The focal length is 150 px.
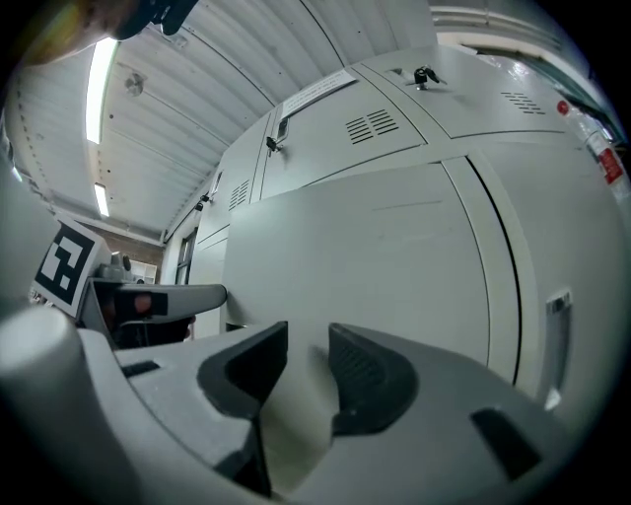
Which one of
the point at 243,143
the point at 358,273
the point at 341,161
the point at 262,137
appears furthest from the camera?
the point at 243,143

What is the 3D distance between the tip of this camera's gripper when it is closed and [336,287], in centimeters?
4.4

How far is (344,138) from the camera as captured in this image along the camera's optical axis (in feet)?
0.60

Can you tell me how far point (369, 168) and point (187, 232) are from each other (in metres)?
3.76

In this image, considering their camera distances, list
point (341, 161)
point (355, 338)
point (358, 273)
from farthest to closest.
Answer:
1. point (341, 161)
2. point (358, 273)
3. point (355, 338)

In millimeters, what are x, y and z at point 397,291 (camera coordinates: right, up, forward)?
(75, -33, 110)

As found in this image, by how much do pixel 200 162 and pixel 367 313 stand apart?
2.39m

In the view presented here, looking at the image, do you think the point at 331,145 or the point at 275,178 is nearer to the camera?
the point at 331,145

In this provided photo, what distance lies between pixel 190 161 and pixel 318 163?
89.98 inches

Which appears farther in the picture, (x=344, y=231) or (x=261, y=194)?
(x=261, y=194)

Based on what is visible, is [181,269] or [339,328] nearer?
[339,328]

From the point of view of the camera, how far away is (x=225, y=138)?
132.5 centimetres

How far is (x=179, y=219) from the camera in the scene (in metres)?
2.44

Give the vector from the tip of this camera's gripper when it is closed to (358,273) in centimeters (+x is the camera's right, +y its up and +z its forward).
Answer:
(5.1, 3.4, 1.7)

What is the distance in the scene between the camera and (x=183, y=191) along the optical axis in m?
1.99

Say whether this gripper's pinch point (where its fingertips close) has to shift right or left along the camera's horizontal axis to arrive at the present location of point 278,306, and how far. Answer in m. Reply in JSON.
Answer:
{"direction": "left", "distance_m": 0.021}

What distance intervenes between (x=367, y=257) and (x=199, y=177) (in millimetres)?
2576

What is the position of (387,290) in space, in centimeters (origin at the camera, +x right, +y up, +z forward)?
(6.7, -3.2, 11.3)

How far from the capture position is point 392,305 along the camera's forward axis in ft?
0.36

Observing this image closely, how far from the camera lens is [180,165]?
149.9 centimetres

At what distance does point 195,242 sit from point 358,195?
486mm

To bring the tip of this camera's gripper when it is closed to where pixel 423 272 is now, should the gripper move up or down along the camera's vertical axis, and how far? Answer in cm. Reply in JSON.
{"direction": "up", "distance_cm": 3.5}

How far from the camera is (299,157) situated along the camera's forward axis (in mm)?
227

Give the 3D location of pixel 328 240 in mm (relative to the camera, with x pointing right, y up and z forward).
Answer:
(20, 11, 138)

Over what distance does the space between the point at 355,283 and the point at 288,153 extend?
0.26 metres

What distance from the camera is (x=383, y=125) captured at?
6.07 inches

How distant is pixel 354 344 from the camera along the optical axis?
2.93 inches
